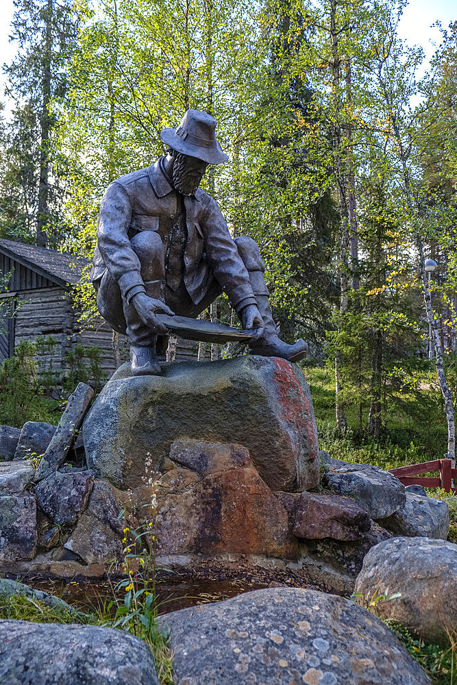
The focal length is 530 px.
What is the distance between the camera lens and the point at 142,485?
3.06 metres

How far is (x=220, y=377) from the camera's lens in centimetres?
320

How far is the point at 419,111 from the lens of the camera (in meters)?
9.20

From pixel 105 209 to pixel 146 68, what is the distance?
8003 millimetres

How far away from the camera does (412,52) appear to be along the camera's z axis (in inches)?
361

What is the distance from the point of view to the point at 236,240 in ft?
12.8

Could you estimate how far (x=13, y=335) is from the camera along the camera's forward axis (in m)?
14.8

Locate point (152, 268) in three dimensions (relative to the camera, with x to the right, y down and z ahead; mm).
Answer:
(-495, -484, 3463)

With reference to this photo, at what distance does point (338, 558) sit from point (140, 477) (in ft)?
3.95

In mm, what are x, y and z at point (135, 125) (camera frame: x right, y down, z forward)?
(-1792, -4171, 10227)

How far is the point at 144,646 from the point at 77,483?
154cm

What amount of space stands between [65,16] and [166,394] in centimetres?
2421

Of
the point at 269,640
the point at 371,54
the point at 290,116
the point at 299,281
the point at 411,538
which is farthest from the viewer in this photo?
the point at 299,281

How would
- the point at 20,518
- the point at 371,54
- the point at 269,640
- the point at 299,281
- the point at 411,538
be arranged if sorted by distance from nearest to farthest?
the point at 269,640 < the point at 411,538 < the point at 20,518 < the point at 371,54 < the point at 299,281

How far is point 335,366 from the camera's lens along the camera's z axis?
34.5 feet

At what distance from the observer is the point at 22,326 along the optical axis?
48.1 ft

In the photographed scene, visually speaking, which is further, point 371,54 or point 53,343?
point 53,343

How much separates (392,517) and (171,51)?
31.4 feet

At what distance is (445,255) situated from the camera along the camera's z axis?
20.0 m

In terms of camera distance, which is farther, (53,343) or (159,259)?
(53,343)

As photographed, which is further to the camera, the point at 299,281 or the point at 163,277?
the point at 299,281

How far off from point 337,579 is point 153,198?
101 inches

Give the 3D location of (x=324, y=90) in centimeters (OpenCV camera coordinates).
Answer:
(229, -603, 1270)
